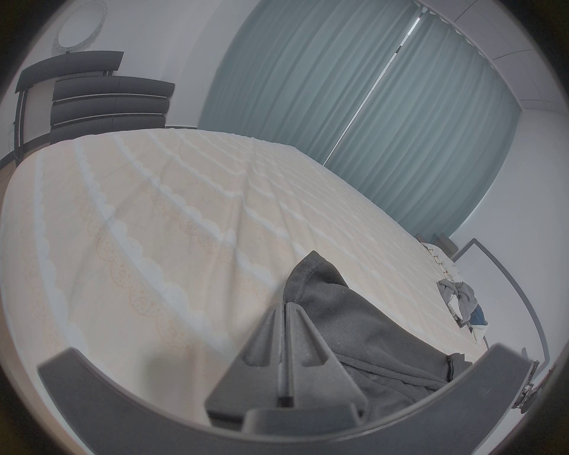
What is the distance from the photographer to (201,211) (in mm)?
169

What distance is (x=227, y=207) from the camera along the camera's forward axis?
0.646 ft

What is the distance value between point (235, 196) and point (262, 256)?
0.107 metres

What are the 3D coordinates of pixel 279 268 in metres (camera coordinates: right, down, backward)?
(-0.005, 0.045, -0.166)

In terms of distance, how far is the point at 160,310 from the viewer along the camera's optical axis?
79mm

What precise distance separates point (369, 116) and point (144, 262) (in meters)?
1.682

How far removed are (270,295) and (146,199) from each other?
0.172 meters

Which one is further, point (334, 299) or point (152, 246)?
point (334, 299)

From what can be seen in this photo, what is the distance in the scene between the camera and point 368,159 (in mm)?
1261

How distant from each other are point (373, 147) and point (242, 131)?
53.40 inches

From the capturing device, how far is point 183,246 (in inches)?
4.94

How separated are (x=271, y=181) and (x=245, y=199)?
0.125m

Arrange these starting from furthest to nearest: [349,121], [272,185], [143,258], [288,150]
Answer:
[349,121]
[288,150]
[272,185]
[143,258]

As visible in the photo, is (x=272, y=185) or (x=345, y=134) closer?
(x=272, y=185)

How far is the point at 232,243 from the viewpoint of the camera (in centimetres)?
15.6

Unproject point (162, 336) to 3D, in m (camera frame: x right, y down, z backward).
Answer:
(-0.077, 0.069, -0.069)

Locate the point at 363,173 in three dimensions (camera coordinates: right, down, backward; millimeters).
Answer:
(777, -521, -1335)

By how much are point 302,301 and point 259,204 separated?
0.162 metres

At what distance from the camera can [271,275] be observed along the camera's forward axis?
6.12 inches

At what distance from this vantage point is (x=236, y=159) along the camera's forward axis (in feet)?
1.119

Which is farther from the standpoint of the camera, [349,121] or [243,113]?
[243,113]

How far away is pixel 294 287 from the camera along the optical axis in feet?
0.417

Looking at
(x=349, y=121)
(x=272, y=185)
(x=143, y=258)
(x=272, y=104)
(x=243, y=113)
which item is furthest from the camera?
(x=243, y=113)
